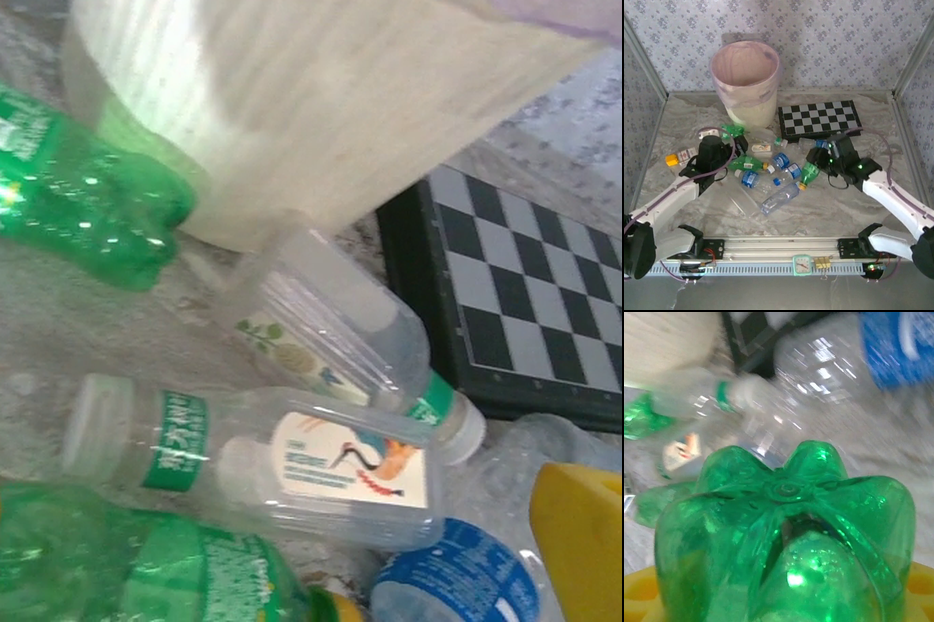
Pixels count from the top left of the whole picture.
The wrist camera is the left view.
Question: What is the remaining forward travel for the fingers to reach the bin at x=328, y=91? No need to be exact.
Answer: Estimated 15 cm.

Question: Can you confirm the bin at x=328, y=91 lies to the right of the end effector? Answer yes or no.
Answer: Yes

